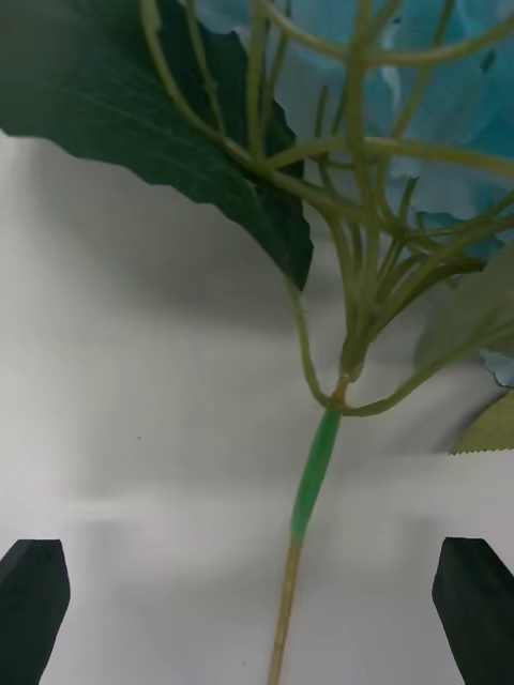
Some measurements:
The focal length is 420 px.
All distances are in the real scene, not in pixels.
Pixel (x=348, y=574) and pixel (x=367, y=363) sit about 0.070 m from each other.
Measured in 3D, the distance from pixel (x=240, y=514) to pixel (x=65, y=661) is 0.076 m.
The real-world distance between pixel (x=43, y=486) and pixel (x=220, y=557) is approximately 0.057 m.
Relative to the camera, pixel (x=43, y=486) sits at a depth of 0.122 m.
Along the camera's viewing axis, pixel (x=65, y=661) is 0.133 m out.
